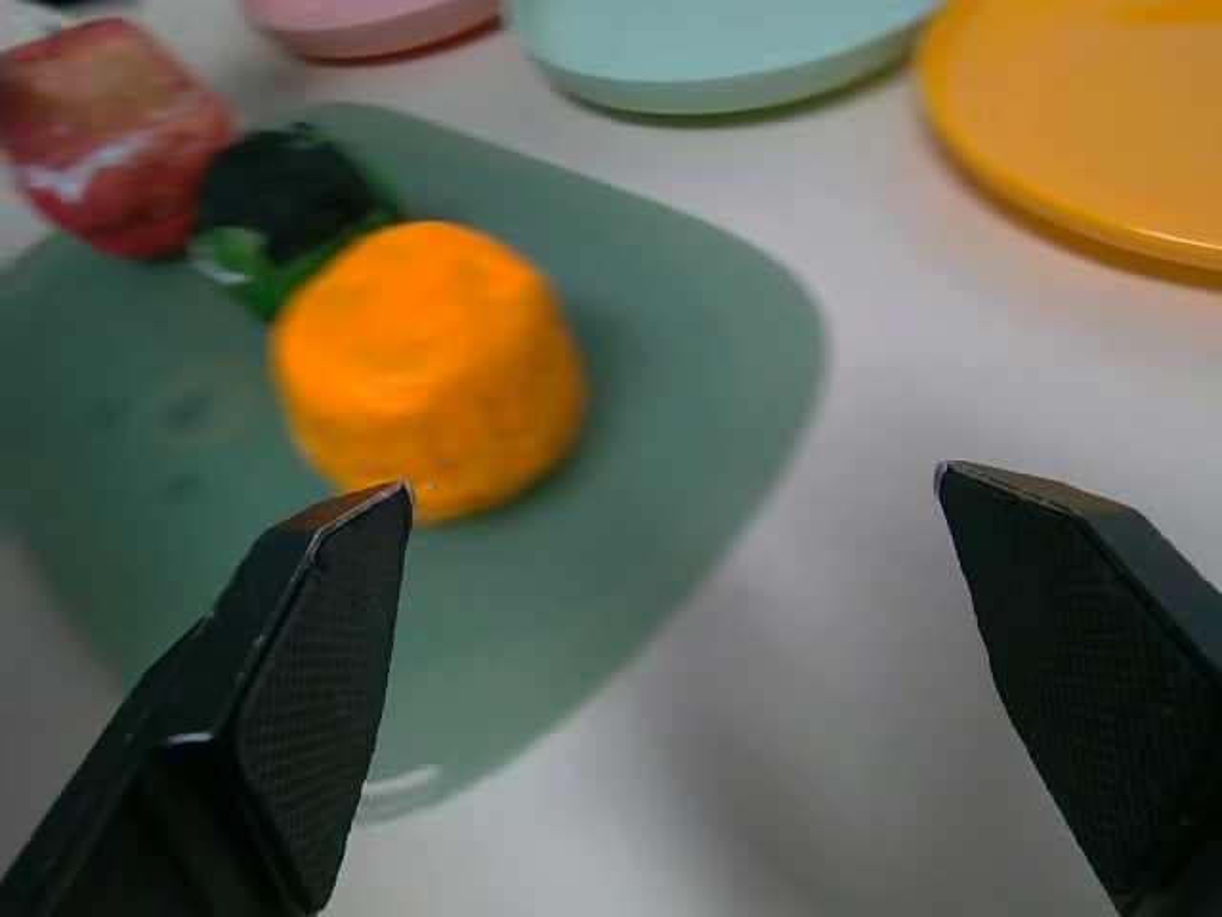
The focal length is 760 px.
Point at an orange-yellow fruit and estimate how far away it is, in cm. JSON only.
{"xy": [426, 362], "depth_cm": 15.6}
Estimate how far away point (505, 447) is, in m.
0.168
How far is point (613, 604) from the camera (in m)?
0.174
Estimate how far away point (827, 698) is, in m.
0.150
